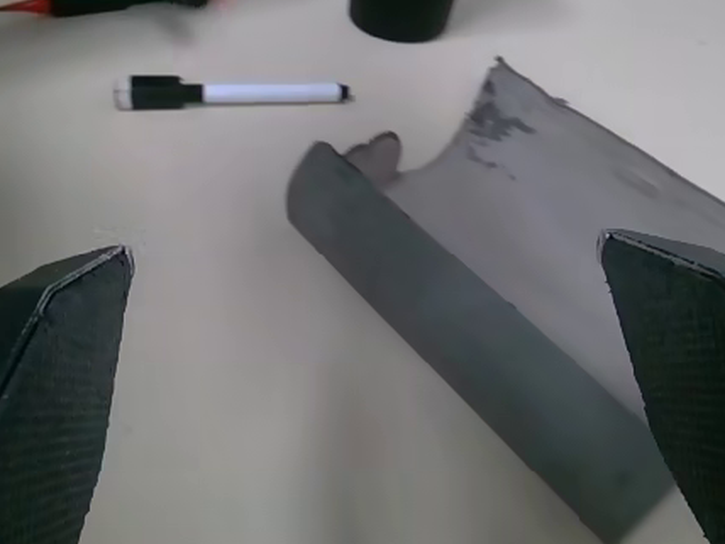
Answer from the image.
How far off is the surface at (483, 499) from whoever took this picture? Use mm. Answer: 190 millimetres
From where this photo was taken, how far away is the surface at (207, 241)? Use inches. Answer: 9.7 inches
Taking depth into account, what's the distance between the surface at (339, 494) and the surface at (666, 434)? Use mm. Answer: 113 millimetres
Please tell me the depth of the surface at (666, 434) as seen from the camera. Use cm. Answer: 9.0 centimetres
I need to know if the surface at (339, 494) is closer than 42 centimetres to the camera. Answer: yes
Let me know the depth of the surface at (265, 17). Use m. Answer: 0.375 metres
